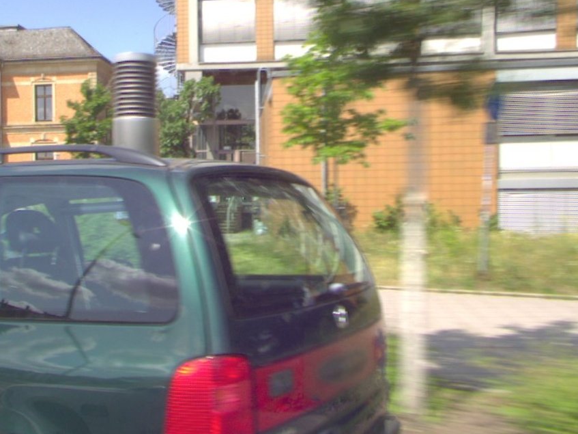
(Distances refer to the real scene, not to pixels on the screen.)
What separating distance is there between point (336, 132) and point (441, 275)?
4.96 metres

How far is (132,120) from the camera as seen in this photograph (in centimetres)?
1321

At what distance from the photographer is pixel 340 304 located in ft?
10.2

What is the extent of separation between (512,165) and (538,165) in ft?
2.15

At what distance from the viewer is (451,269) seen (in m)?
11.5

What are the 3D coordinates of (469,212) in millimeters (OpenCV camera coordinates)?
(5037, -131, 19593)

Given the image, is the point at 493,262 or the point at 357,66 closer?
the point at 357,66

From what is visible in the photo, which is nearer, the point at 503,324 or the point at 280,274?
the point at 280,274

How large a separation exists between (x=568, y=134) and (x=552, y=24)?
15876mm

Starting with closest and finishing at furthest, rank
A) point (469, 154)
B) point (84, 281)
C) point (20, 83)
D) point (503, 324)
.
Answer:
point (84, 281), point (503, 324), point (469, 154), point (20, 83)

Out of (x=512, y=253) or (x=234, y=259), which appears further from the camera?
(x=512, y=253)

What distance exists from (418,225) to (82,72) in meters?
43.2

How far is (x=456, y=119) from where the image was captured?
4490 millimetres

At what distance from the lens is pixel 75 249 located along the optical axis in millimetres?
2268

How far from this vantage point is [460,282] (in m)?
10.5

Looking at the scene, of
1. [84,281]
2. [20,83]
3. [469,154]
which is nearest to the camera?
[84,281]

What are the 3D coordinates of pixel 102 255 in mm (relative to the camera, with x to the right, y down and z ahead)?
(-697, 139, 2435)

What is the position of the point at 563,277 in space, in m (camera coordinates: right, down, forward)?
(4.03, 0.86, 10.46)

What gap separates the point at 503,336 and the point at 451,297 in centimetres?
251

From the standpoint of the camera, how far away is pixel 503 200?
19672 millimetres

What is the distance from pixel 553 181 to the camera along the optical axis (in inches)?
767

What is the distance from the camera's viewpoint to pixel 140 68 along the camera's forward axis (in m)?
13.3

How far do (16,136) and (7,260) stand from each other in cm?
4364
